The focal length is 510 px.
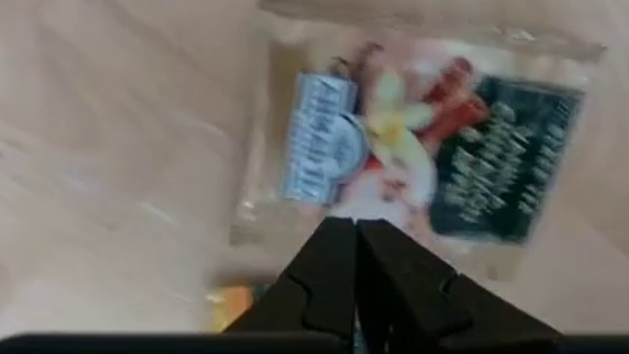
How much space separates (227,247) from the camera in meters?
0.140

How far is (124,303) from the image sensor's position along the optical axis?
0.148 meters

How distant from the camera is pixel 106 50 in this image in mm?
114

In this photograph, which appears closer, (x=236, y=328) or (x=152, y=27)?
(x=236, y=328)

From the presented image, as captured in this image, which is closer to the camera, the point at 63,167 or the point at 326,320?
the point at 326,320

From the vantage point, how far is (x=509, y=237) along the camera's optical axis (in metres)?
0.142

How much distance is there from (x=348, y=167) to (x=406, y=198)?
0.060ft

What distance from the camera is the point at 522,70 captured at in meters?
0.120

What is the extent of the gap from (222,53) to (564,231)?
104 mm

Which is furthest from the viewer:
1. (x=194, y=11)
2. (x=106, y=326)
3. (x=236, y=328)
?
(x=106, y=326)

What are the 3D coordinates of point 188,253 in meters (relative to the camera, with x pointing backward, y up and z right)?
(-0.141, -0.021, -0.035)

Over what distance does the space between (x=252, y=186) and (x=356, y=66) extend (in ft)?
0.135

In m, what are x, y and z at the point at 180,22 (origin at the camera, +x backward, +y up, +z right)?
(-0.111, 0.035, -0.030)

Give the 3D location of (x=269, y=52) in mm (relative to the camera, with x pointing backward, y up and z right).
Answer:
(-115, 29, -11)

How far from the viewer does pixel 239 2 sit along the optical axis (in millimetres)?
110

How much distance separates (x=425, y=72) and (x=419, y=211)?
38 mm

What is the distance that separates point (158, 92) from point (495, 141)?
0.277ft

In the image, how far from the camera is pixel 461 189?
134mm

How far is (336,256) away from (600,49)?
0.279 feet

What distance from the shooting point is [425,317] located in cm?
6.4

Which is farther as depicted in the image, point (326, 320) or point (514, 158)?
point (514, 158)

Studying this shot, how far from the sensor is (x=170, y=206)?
5.26 inches

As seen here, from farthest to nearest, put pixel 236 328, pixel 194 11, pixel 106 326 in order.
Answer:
1. pixel 106 326
2. pixel 194 11
3. pixel 236 328
